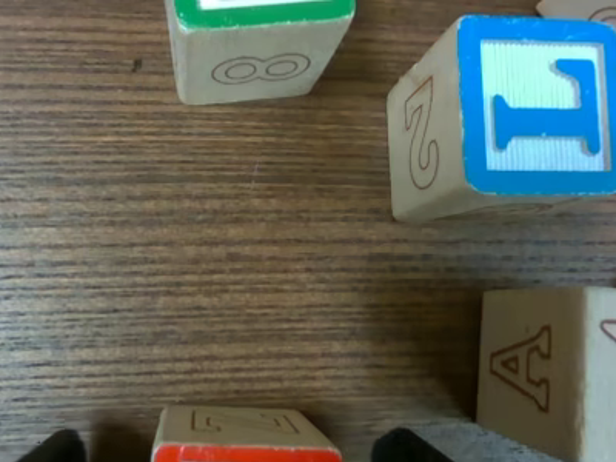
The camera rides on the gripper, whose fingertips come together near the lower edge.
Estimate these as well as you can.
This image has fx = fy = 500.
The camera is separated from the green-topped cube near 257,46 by 88 millimeters.
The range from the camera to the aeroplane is 84 millimeters.
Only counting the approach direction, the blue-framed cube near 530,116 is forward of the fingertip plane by 17 millimeters.
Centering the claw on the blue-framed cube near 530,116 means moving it 50 millimeters to the right and 60 millimeters up.
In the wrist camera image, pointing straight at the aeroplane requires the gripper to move up.
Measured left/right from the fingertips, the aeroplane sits 63 millimeters to the right.
